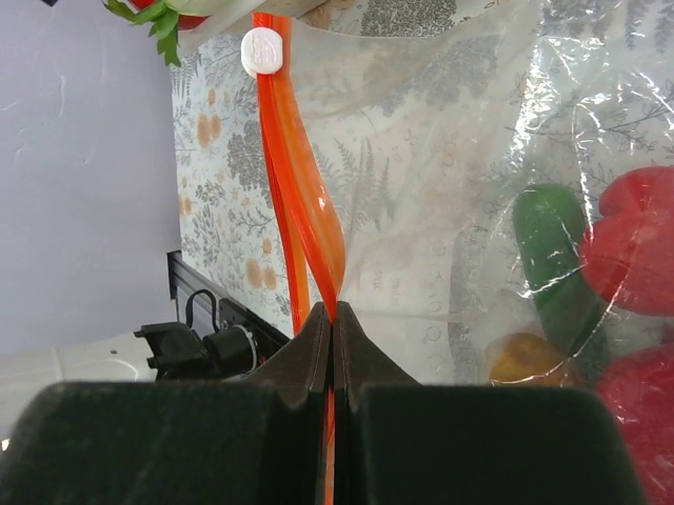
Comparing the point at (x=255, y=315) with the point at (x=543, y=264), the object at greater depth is the point at (x=255, y=315).
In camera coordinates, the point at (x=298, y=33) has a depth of 39 centimeters.
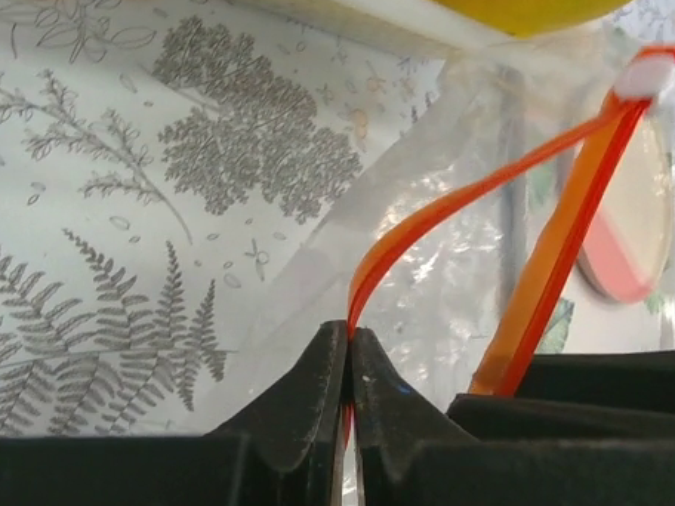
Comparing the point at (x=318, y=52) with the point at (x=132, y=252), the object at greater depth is the point at (x=318, y=52).
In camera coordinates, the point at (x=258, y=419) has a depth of 9 centimeters.
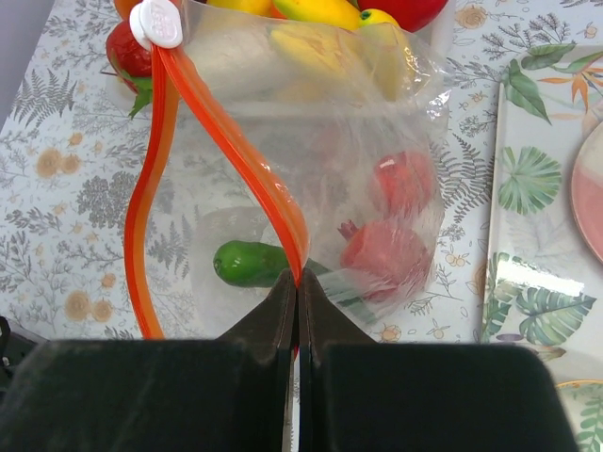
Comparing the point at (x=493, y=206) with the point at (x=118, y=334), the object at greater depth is the point at (x=118, y=334).
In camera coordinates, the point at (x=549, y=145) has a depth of 37 centimeters.
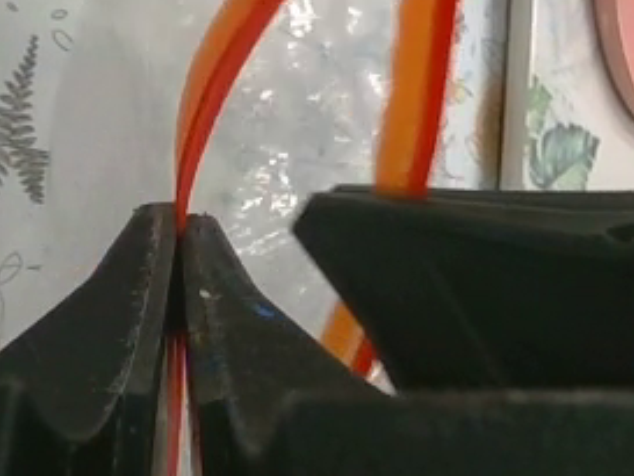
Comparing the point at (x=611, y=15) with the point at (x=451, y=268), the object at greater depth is the point at (x=611, y=15).
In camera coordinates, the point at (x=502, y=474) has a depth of 3 centimeters.
